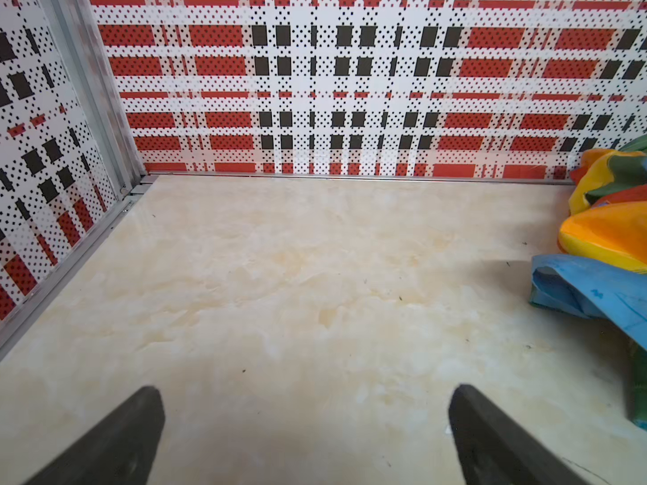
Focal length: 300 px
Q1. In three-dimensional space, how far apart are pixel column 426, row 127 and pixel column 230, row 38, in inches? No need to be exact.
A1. approx 12 inches

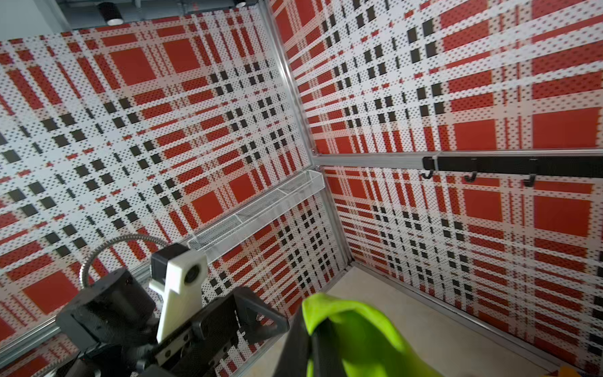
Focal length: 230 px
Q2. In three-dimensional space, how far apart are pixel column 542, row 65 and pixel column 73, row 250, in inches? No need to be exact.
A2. approx 38 inches

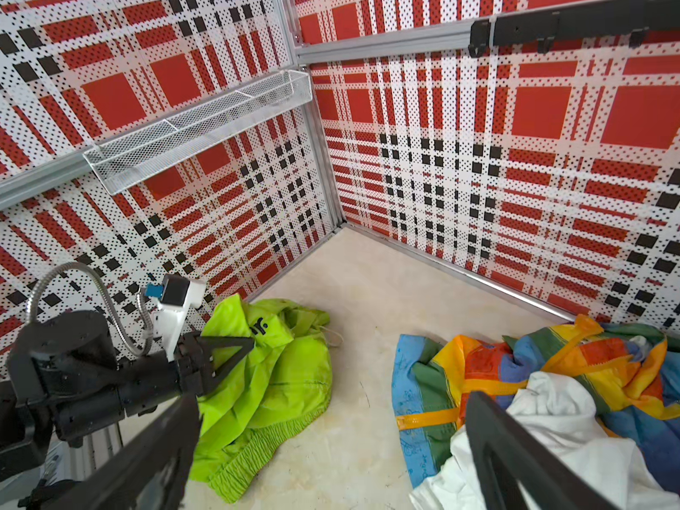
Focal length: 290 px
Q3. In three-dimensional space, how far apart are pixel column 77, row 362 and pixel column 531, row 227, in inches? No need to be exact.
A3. approx 27 inches

